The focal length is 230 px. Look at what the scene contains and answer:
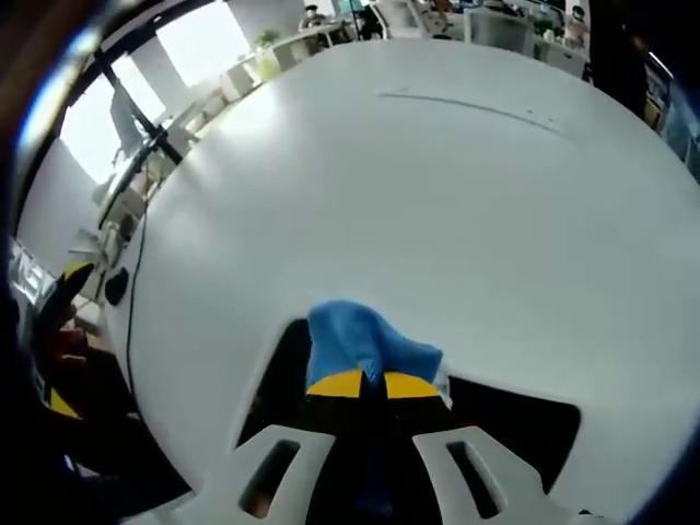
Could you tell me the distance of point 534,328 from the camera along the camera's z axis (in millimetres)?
123

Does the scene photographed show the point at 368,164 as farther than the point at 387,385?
Yes

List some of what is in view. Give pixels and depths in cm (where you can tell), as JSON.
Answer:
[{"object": "blue cloth", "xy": [352, 339], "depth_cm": 11.8}, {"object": "mirror", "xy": [525, 422]}]

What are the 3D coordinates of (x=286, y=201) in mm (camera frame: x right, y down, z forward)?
(-78, -68, 220)

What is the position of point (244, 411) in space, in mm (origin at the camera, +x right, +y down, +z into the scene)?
(-93, 113, 138)

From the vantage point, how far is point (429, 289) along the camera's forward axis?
0.15 meters

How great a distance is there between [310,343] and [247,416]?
3.24 inches

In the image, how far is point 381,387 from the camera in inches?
3.91

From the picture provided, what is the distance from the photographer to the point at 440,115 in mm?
236

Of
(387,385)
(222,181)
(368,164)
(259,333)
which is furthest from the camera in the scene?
(222,181)

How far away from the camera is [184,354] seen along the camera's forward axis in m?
0.17

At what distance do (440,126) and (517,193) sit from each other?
0.410 ft

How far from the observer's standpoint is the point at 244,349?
0.533 feet

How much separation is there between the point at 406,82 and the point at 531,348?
41.9 centimetres

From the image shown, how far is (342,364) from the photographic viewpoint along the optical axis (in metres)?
0.12

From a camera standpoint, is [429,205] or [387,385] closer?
[387,385]

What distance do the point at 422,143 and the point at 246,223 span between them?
8.12 inches

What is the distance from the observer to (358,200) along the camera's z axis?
0.20 m
